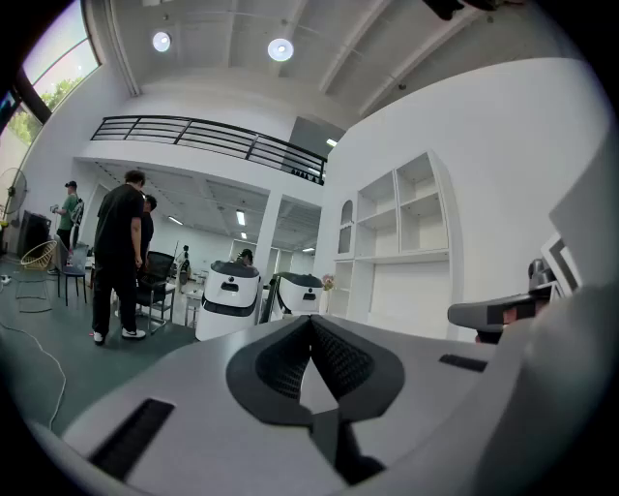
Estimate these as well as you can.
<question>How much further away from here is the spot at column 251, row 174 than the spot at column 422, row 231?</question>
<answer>Roughly 1.36 meters.</answer>
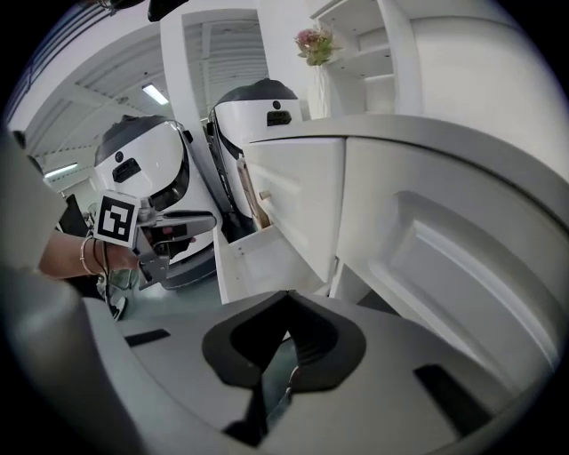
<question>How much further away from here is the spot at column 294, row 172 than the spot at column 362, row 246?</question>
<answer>Roughly 0.05 meters.</answer>
